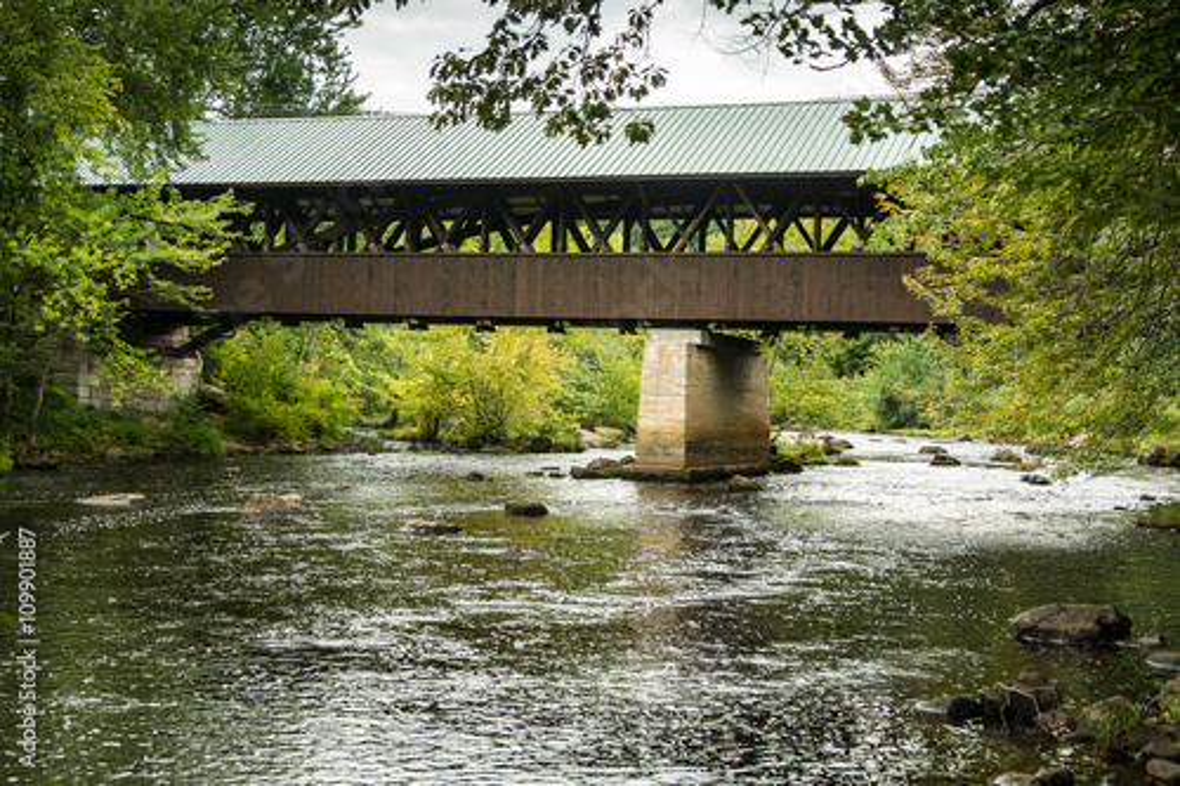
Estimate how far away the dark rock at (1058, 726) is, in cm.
559.8
